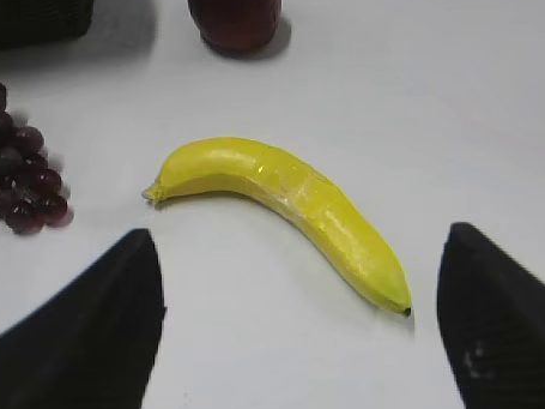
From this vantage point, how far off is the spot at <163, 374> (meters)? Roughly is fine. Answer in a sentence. Along the camera's viewing axis, the spot at <163, 374> is 0.35 meters out.
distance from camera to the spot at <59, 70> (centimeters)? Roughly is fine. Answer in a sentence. The depth of the spot at <59, 70> is 49 centimeters.
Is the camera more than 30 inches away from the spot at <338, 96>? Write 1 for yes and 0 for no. 0
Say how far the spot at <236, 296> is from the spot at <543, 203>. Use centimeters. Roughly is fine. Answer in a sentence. From the spot at <236, 296> to the spot at <543, 203> it is 21 centimeters.
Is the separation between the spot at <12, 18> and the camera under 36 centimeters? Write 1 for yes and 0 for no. 0
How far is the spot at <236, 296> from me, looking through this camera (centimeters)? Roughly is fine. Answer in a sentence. Seen from the camera, the spot at <236, 296> lies at a depth of 37 centimeters.
